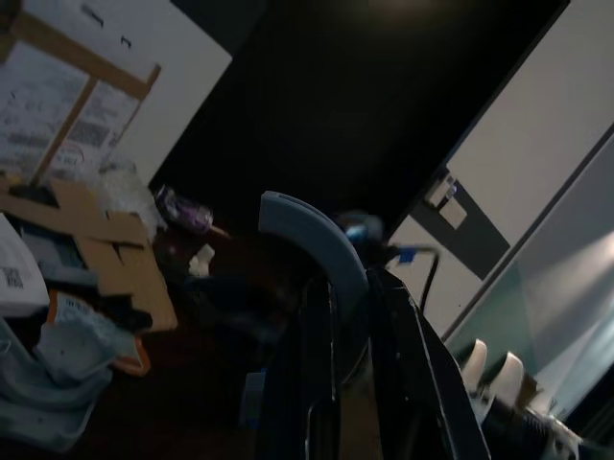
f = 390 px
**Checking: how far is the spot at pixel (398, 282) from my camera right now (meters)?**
I'd estimate 0.096 m.

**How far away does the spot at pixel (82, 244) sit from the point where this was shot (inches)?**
Depth: 14.6 in.

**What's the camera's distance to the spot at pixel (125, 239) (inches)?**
Close to 16.1 in.

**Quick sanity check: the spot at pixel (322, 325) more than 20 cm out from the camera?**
no

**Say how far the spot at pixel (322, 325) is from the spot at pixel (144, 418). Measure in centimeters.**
About 27.4 cm, straight-line.

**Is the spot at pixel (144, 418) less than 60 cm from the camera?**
yes

